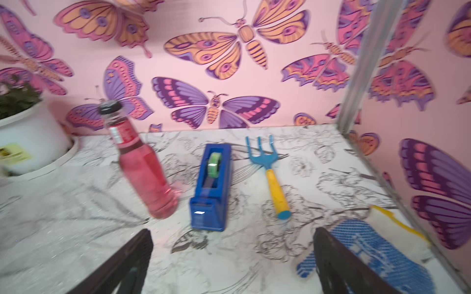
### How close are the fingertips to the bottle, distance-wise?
19.7 cm from the fingertips.

